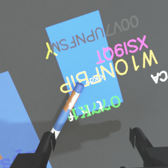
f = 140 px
For the spot at (14, 34) and the spot at (41, 126), which is farther from the camera?

spot at (41, 126)

Which of these two is further from the camera: the pen at (68, 108), the spot at (102, 157)?

spot at (102, 157)

What's the camera's distance to the spot at (126, 147), in centimeters? Leave out the unit.

19.0

What's the distance to the spot at (70, 78) from the camera position, in centimeters? Leave out the unit.

16.6

The pen at (68, 108) and the spot at (80, 124): distance, in centimeters? Leave out the unit.

3.2

Distance between the spot at (70, 78) and the spot at (115, 140) please
I need it in centimeters. Leave out the unit.

10.1

Estimate depth: the spot at (115, 140). I need it in centimeters. Leave out the unit.

18.7

